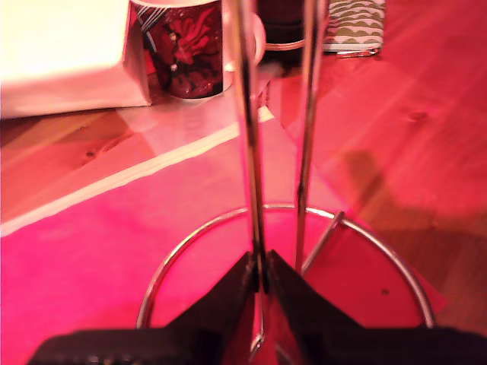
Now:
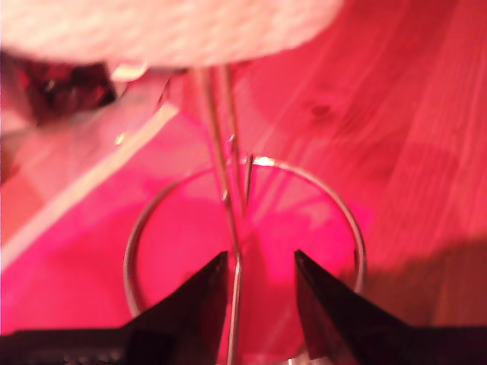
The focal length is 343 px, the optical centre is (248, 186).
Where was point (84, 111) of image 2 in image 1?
[193, 97]
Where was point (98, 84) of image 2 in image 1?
[210, 74]
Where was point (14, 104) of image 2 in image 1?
[140, 79]
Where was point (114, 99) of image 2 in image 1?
[220, 91]
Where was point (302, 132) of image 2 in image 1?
[399, 131]
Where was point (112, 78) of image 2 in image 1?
[222, 71]
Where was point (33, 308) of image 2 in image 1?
[136, 239]
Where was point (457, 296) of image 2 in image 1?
out of view
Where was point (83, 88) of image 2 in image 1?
[197, 75]
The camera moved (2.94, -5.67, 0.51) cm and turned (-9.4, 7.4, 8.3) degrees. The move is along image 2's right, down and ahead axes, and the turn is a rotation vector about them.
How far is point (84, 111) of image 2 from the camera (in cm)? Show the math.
In image 1: (193, 97)
Lens distortion: small
Corrected for the turn = (193, 97) rotated by (9.4, -7.4, -8.3) degrees = (124, 43)
Parallax in y = 43 - 111 = -68 px
Pixels from centre = 43 - 186 = -143 px
Depth = (focal length * move down - pixels from centre * move ahead) / parallax = (343 * (-5.67) - (-143) * 0.51) / (-68) = (-1944.81 - (-72.93)) / (-68) = -1871.88 / (-68) = 27.5 cm
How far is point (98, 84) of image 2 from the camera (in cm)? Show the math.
In image 1: (210, 74)
Lens distortion: small
Corrected for the turn = (210, 74) rotated by (9.4, -7.4, -8.3) degrees = (138, 15)
Parallax in y = 15 - 84 = -69 px
Pixels from centre = 15 - 186 = -171 px
Depth = (focal length * move down - pixels from centre * move ahead) / parallax = (343 * (-5.67) - (-171) * 0.51) / (-69) = (-1944.81 - (-87.21)) / (-69) = -1857.6 / (-69) = 26.9 cm
